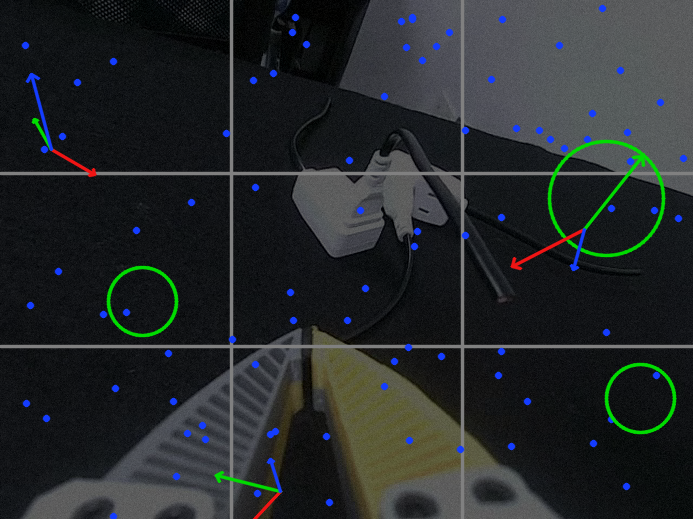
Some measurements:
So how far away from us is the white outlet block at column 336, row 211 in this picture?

Roughly 24.1 centimetres

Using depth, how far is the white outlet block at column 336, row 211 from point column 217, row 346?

Roughly 8.9 centimetres

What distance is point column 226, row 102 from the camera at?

Roughly 31.9 centimetres

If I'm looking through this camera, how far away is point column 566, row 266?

Roughly 31.9 centimetres

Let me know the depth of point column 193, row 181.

Roughly 25.2 centimetres

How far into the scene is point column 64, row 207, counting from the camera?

Roughly 21.1 centimetres

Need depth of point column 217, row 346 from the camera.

Roughly 18.9 centimetres

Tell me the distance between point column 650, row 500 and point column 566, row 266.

Roughly 14.7 centimetres

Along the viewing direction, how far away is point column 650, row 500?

Roughly 21.2 centimetres

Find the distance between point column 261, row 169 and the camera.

Roughly 27.9 centimetres

